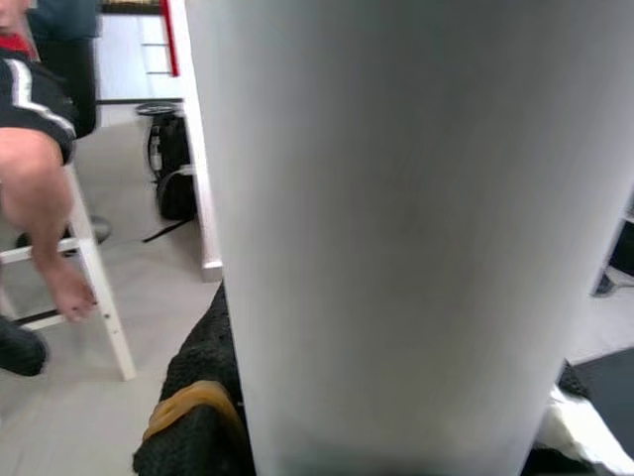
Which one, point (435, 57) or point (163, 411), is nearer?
point (435, 57)

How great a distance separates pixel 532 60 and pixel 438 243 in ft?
0.056

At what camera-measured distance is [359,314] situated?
42mm

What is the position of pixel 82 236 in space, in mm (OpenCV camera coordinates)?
(-484, 7, 839)

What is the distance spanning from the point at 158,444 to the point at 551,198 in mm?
62

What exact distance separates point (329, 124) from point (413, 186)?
1.3 centimetres

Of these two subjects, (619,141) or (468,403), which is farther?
(468,403)

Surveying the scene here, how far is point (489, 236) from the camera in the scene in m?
0.038

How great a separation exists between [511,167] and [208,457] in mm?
58

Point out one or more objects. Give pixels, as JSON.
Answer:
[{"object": "white stool", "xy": [93, 287]}]

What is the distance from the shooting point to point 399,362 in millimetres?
53

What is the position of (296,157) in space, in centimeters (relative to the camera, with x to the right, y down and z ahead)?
(-0.2, -0.7, 4.0)

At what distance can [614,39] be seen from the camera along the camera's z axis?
32 mm

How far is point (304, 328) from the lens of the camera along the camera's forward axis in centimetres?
4.6

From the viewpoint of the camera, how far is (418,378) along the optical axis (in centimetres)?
5.4

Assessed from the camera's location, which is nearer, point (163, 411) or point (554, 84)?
point (554, 84)

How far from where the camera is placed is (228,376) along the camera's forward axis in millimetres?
65

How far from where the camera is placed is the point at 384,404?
56mm
